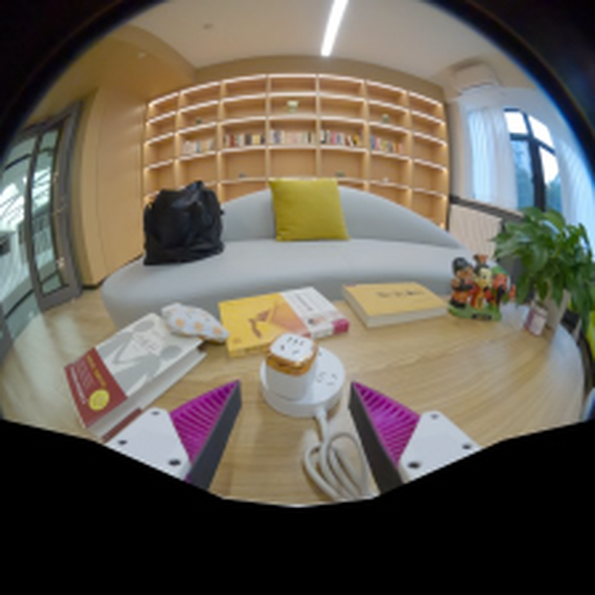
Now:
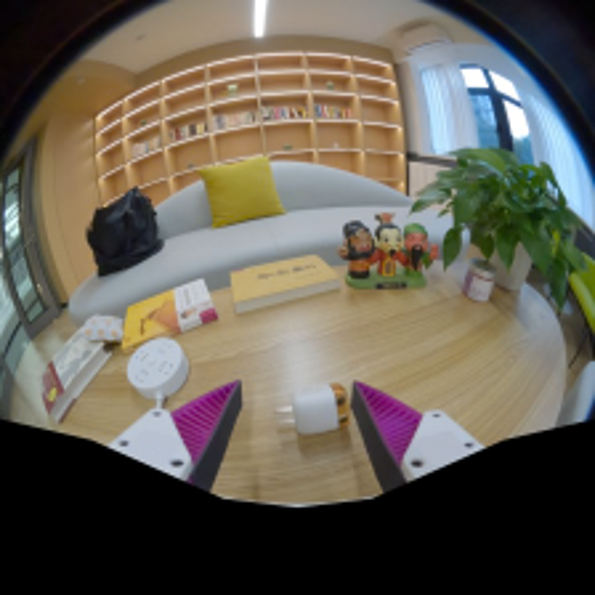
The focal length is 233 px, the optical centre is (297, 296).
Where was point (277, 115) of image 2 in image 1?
[333, 140]
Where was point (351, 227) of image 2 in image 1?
[460, 262]
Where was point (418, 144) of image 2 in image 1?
[460, 188]
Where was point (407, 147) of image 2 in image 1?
[450, 189]
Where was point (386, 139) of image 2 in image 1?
[431, 179]
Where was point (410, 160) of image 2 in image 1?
[452, 203]
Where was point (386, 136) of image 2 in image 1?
[431, 176]
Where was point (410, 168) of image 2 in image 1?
[451, 211]
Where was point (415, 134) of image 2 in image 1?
[459, 177]
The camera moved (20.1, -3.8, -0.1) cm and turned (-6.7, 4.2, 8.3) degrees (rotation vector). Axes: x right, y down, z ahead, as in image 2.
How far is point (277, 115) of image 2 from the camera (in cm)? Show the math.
In image 1: (333, 140)
Lens distortion: too large to triangulate
Estimated depth ≈ 201.7 cm
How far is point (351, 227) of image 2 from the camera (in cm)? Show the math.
In image 1: (460, 262)
Lens distortion: too large to triangulate
Estimated depth ≈ 41.5 cm
